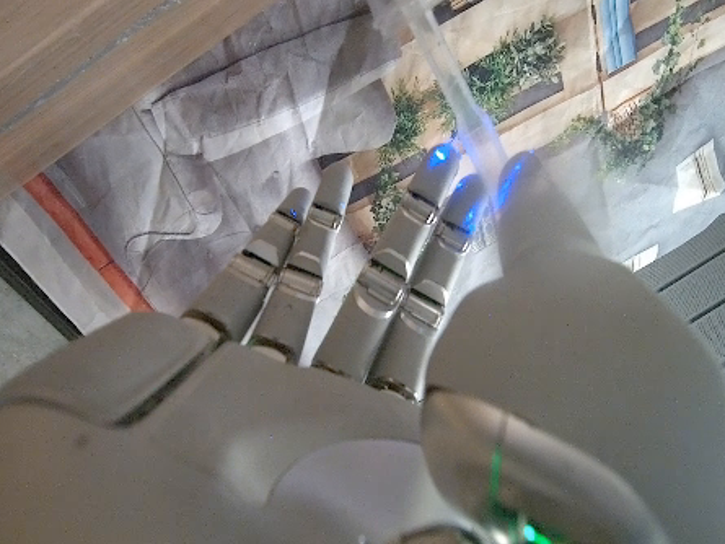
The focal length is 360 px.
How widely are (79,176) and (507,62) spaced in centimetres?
78.3

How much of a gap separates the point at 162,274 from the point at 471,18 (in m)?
0.71

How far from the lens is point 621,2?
659 mm

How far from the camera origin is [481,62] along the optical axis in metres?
0.66

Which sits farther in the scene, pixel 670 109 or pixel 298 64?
pixel 670 109

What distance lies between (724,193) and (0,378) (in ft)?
4.83

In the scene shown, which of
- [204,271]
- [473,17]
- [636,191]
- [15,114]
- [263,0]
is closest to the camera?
[15,114]

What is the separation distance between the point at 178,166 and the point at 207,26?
237 millimetres

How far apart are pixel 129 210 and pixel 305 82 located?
38.6 centimetres

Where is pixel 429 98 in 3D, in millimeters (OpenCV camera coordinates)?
(120, -287, 658)

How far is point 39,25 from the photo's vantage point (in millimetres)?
258

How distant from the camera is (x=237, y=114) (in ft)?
2.07

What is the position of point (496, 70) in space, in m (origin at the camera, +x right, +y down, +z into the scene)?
(0.243, -0.338, 0.669)

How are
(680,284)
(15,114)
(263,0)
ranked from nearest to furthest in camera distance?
(15,114), (263,0), (680,284)

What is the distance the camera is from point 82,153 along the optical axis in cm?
61.5

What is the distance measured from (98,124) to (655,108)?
1027 mm

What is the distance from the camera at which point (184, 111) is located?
0.62 metres

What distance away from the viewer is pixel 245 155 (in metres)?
0.65

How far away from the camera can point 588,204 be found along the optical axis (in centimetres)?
78.5

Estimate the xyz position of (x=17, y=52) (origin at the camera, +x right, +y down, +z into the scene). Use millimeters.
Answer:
(-256, -150, 269)

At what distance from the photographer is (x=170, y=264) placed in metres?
0.70

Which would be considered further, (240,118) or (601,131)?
(601,131)

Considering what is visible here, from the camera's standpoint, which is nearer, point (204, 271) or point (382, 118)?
point (382, 118)
